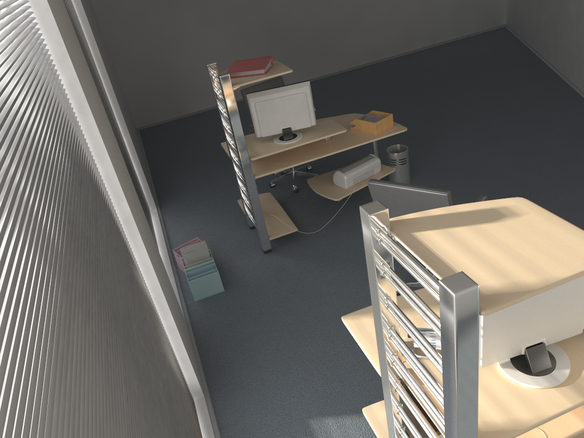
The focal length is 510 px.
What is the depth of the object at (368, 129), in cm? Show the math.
Edge pixels: (350, 128), (392, 127)
Physical span ~ 36.8 cm
Apparent span = sqrt((392 - 350)**2 + (128 - 127)**2) = 42 px
Depth = focal length * physical span / apparent span = 510 * 36.8 / 42 = 446.9 cm
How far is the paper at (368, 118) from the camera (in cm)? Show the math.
Edge pixels: (356, 118), (383, 117)
Physical span ~ 23.7 cm
Apparent span = sqrt((383 - 356)**2 + (118 - 117)**2) = 27 px
Depth = focal length * physical span / apparent span = 510 * 23.7 / 27 = 447.7 cm
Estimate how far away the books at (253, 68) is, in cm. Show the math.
Edge pixels: (227, 70), (273, 64)
Physical span ~ 35.5 cm
Apparent span = sqrt((273 - 227)**2 + (70 - 64)**2) = 46 px
Depth = focal length * physical span / apparent span = 510 * 35.5 / 46 = 393.6 cm
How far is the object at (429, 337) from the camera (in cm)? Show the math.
Edge pixels: (426, 328), (426, 358)
Physical span ~ 11.6 cm
Apparent span = 358 - 328 = 30 px
Depth = focal length * physical span / apparent span = 510 * 11.6 / 30 = 197.2 cm
